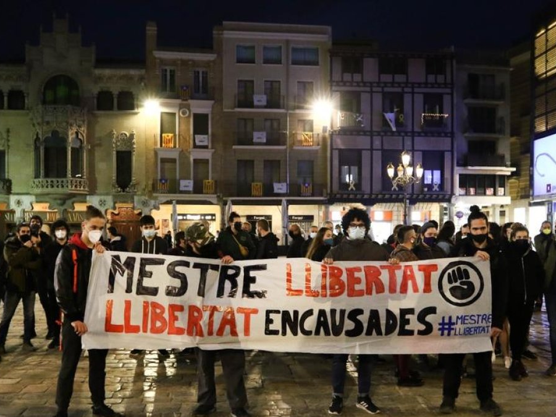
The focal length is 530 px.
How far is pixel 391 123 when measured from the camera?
3814cm

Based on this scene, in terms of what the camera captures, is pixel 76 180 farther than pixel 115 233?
Yes

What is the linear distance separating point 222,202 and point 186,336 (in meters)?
32.3

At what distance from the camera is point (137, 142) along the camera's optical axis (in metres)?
37.3

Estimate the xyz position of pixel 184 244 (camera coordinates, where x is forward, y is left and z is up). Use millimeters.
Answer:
(7786, 1365, -532)

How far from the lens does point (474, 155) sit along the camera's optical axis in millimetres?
39926

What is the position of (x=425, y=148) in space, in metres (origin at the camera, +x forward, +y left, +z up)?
(38.78, -10.80, 4.37)

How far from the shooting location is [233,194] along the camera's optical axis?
1505 inches

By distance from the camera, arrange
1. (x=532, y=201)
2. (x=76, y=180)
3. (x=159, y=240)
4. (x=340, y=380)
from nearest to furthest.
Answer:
(x=340, y=380), (x=159, y=240), (x=532, y=201), (x=76, y=180)

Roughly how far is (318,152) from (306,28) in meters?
8.93

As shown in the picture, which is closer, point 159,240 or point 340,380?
point 340,380

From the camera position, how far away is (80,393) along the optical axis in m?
6.37

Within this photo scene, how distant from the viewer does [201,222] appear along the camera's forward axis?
6.31 m

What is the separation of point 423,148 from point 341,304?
34558 mm

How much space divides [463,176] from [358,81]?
10842 mm

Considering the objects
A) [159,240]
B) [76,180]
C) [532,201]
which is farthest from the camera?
[76,180]

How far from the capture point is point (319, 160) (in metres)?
38.8

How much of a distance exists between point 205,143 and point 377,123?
1249 centimetres

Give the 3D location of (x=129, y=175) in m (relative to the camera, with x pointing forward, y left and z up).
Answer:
(37.63, 10.47, 2.31)

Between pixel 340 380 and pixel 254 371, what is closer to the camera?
pixel 340 380

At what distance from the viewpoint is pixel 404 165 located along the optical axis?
23574 millimetres

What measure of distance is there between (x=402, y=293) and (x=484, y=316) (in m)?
0.95

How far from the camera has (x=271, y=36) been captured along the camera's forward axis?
3801 cm
